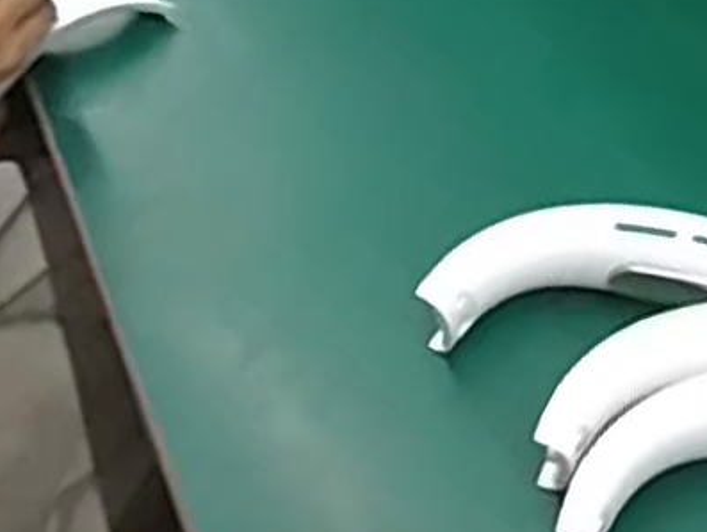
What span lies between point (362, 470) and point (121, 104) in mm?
264

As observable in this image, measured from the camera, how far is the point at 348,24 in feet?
2.347

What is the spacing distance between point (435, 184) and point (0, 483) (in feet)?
1.121

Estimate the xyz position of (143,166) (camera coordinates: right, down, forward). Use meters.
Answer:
(-0.102, -0.050, 0.610)

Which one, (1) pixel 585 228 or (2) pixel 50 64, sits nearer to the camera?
(1) pixel 585 228

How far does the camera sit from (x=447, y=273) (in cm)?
48.7

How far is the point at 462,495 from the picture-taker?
467 mm

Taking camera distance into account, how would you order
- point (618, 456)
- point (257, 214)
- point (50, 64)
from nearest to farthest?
point (618, 456) < point (257, 214) < point (50, 64)

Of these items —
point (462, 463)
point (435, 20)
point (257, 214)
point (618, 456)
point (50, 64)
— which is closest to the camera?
point (618, 456)

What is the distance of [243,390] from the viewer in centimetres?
51.2

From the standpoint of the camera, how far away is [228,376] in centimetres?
51.6

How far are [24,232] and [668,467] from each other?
20.19 inches

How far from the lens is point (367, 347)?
0.522 metres

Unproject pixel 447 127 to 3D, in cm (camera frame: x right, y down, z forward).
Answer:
(5.1, -7.6, 65.6)

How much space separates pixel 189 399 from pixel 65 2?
0.828 ft

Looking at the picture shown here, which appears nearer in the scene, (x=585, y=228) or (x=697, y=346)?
(x=697, y=346)

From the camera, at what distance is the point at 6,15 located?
0.584m

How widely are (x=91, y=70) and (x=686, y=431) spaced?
15.40 inches

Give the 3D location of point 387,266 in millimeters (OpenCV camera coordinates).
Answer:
(16, 0, 561)

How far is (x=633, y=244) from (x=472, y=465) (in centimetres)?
10.9

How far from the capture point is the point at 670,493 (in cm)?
45.2

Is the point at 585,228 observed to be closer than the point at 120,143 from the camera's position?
Yes

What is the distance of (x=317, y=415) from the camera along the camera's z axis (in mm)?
501
